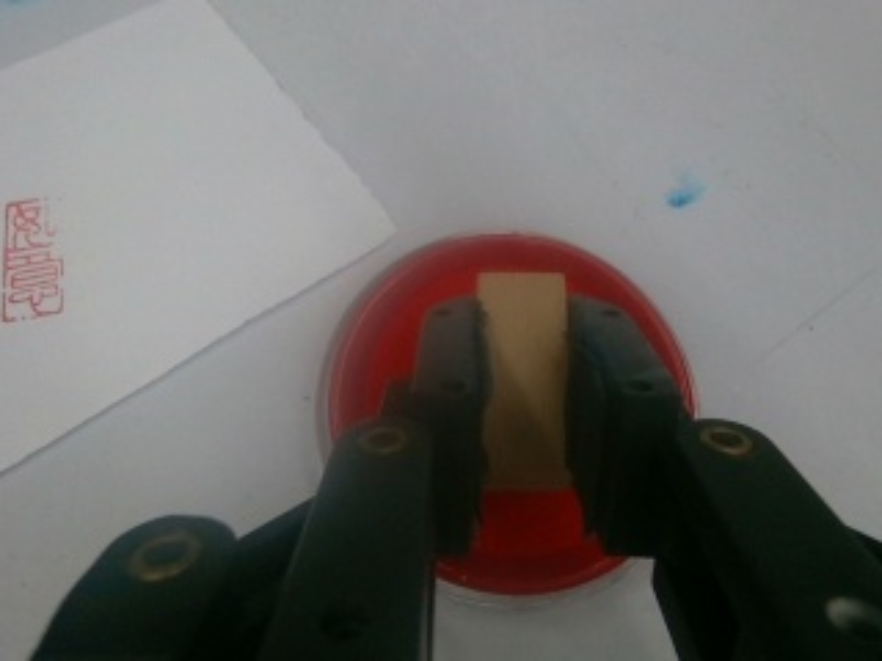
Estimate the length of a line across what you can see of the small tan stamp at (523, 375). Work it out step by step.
True span ≈ 3.6 cm
Endpoints: (521, 272), (527, 490)
Apparent span = √((527 - 521)² + (490 - 272)²) = 218 px
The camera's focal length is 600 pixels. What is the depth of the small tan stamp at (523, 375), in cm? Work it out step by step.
Distance from the camera = focal length × true span / apparent span = 600 × 3.6 / 218 = 9.9 cm
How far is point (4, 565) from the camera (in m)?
0.116
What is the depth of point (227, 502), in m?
0.124
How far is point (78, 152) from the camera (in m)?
0.149
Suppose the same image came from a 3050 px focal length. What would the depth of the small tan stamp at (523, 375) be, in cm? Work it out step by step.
Distance from the camera = focal length × true span / apparent span = 3050 × 3.6 / 218 = 50.4 cm
